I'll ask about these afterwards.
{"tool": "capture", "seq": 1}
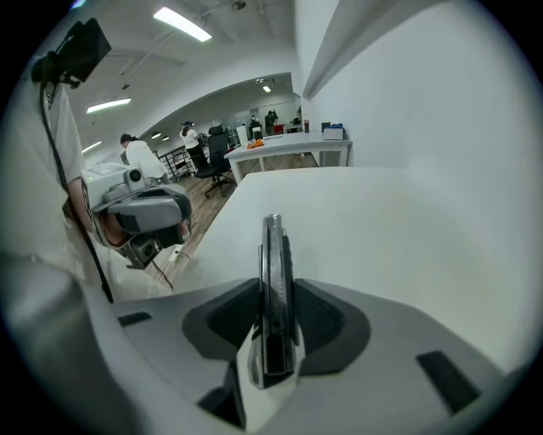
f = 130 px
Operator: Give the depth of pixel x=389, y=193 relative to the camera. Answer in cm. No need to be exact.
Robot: roughly 24 cm
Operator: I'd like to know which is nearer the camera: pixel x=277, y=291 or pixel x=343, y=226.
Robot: pixel x=277, y=291
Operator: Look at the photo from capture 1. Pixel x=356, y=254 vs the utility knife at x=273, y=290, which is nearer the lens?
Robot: the utility knife at x=273, y=290
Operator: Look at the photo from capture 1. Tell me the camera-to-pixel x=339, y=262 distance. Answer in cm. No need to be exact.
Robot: roughly 15 cm
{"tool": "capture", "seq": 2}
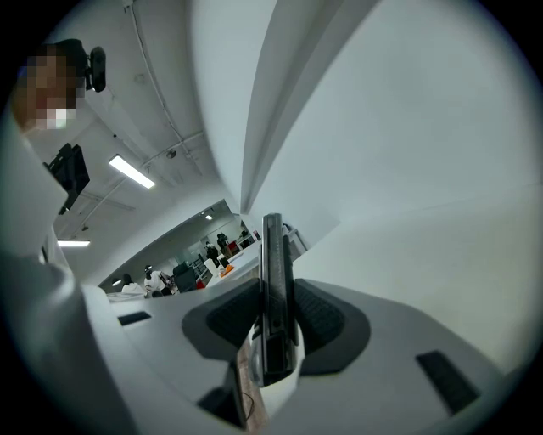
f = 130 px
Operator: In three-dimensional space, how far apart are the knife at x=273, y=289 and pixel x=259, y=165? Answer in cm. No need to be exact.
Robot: roughly 118 cm
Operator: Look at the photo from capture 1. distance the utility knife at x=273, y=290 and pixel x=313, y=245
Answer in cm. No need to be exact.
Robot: roughly 10 cm
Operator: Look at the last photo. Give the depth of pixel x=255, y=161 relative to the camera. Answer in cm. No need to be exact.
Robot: roughly 108 cm
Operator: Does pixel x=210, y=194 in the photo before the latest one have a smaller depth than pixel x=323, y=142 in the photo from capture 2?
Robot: no
